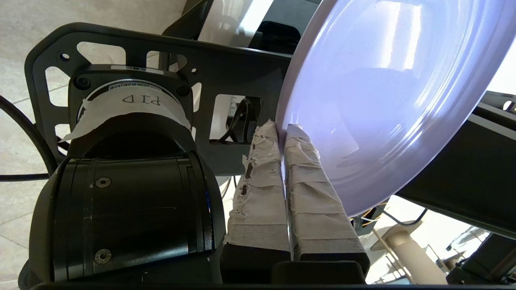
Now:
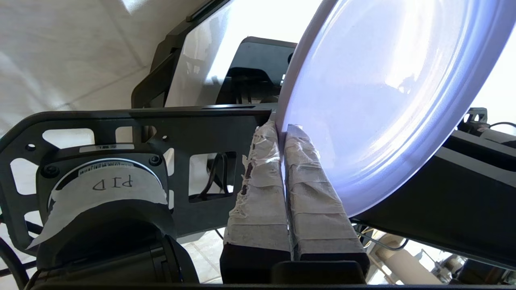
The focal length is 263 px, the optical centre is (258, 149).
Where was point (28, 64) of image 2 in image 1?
[135, 13]
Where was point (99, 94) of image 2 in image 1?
hidden
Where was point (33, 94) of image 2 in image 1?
hidden
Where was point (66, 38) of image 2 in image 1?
out of view
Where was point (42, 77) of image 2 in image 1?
[144, 26]
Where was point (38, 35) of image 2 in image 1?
out of view
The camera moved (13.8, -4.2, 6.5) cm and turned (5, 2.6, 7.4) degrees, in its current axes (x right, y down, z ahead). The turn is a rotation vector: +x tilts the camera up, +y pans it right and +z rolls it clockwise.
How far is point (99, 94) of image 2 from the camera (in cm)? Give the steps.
Match in image 1: hidden, so can't triangulate
Depth by eye ≈ 61.1 cm
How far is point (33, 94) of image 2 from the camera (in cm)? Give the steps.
Match in image 1: hidden, so can't triangulate
Depth by eye ≈ 58.0 cm
